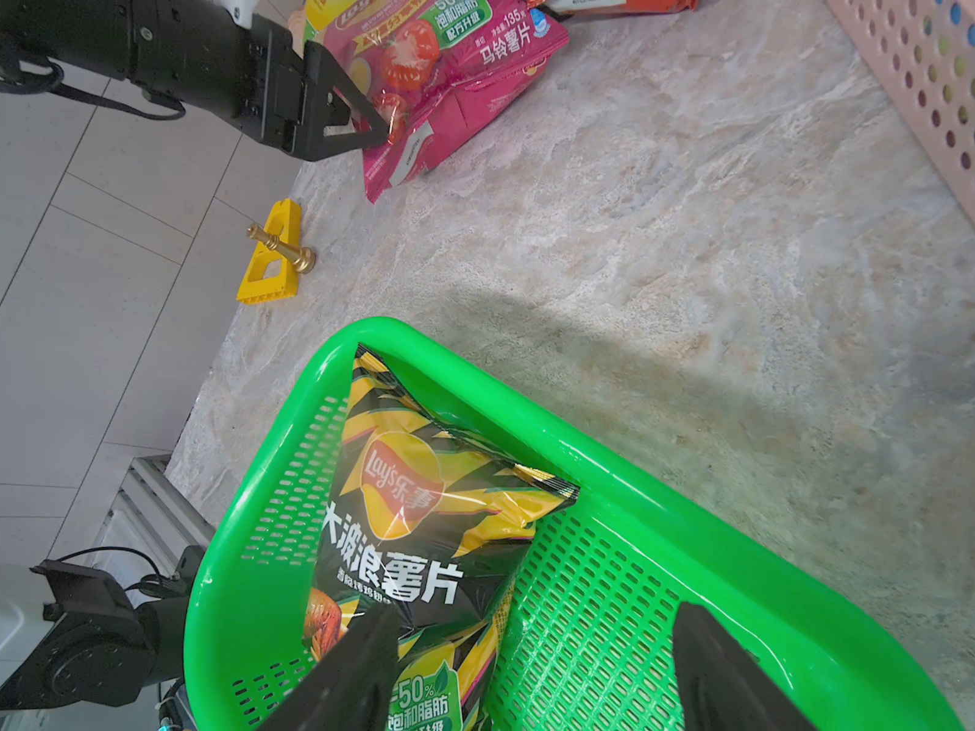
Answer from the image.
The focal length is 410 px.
> How far am I from the green basket seen at (631, 554), measured at the fingertips (centimetres)?
17.9 cm.
> What translation, sideways and vertical only, points the jaws at the magenta bag seen at (440, 59) (centimetres)?
8.5 cm to the left, 16.6 cm up.
> Given the gripper's current pointing direction, how far ahead of the fingertips is the magenta bag seen at (440, 59) (centimetres)?
36.9 cm.
